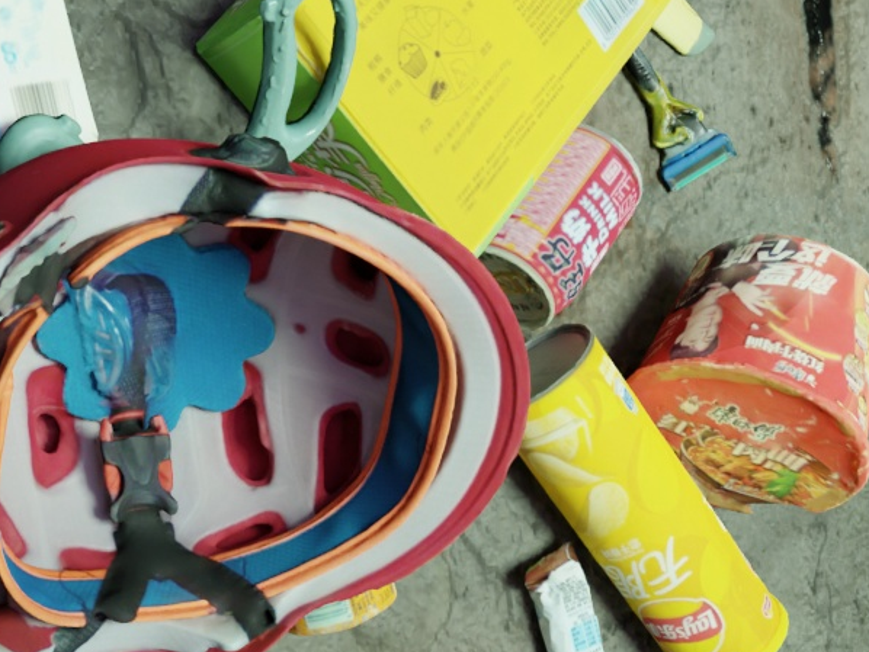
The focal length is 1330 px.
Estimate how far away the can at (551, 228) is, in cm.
69.6
